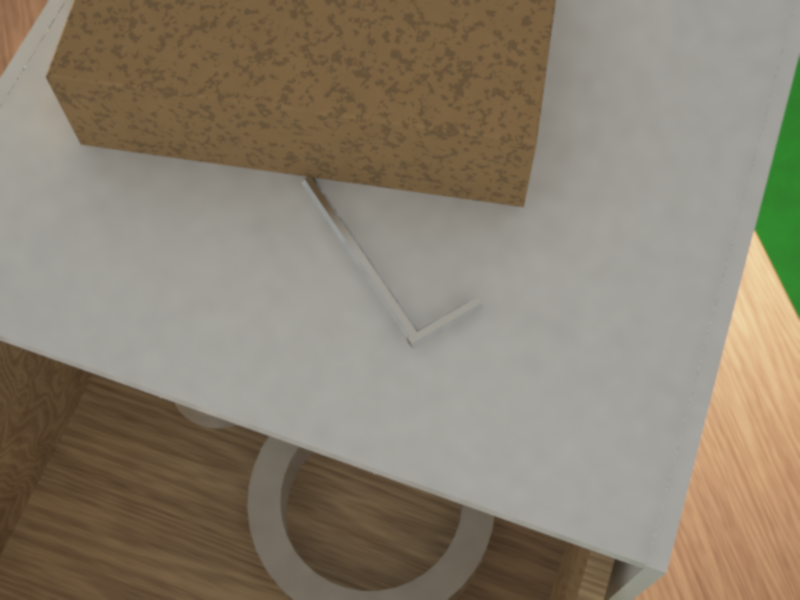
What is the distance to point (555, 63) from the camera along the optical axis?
378 mm

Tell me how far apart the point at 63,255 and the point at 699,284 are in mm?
208

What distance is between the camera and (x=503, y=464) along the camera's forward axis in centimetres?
31.8

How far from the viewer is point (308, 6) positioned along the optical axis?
339mm

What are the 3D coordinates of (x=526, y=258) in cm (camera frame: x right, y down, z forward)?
(4.1, -1.4, 34.6)

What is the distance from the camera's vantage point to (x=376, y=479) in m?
0.468

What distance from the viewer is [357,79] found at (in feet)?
1.072

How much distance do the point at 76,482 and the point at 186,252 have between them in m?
0.171

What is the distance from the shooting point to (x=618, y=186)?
1.171ft

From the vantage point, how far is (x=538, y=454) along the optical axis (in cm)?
31.9

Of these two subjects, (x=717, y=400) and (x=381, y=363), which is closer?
(x=381, y=363)

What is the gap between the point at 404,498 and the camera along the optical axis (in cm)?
46.5

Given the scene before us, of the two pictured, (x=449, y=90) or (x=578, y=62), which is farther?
(x=578, y=62)

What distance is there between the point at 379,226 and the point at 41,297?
11.2 cm

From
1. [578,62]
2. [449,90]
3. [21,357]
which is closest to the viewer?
[449,90]

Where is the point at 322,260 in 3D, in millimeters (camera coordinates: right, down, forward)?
(-25, -13, 347)

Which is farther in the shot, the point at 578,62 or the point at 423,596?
the point at 423,596

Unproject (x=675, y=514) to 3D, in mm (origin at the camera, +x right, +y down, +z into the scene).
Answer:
(81, 63, 311)

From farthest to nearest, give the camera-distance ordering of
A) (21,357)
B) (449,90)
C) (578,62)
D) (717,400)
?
(717,400)
(21,357)
(578,62)
(449,90)

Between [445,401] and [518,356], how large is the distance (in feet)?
0.090

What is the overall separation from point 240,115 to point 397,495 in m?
0.203

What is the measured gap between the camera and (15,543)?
458 millimetres

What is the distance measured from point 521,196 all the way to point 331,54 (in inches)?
3.01
